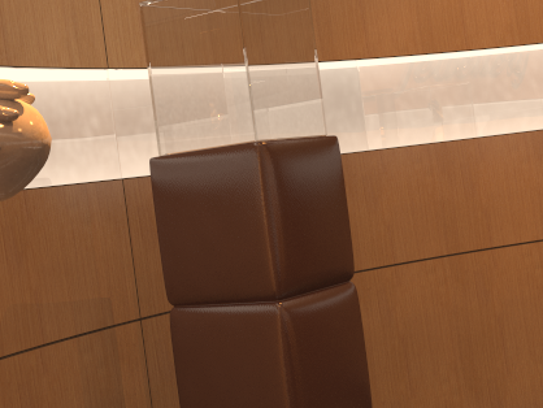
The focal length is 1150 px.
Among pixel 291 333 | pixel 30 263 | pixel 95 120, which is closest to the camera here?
pixel 291 333

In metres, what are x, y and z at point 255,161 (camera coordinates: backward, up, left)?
(-3.48, 0.13, 0.05)

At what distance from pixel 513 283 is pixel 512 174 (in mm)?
507

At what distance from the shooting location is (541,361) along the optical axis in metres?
5.37

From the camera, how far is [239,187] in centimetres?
351

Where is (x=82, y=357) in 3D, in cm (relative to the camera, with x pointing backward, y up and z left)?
(-395, -52, 64)

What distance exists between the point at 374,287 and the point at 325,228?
4.63 ft

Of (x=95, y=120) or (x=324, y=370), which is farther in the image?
(x=95, y=120)

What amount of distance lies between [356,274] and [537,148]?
1.12 m

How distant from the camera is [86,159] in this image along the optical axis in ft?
13.3

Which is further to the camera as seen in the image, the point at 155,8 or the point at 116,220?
the point at 116,220

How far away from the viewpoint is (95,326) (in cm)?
402

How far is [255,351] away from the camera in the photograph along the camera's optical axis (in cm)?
353

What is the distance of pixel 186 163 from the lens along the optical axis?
3625mm

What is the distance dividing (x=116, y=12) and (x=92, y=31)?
153 millimetres

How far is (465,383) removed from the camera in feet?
17.2

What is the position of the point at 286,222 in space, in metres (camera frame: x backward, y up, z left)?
(-3.52, -0.06, -0.05)

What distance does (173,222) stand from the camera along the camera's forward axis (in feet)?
12.0

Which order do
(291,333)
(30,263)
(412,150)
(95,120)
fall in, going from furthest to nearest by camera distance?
1. (412,150)
2. (95,120)
3. (30,263)
4. (291,333)

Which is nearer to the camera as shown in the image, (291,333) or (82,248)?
(291,333)

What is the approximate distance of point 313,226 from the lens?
3626 mm

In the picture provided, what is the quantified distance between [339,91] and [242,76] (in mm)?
1529

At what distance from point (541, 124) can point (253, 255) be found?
236cm
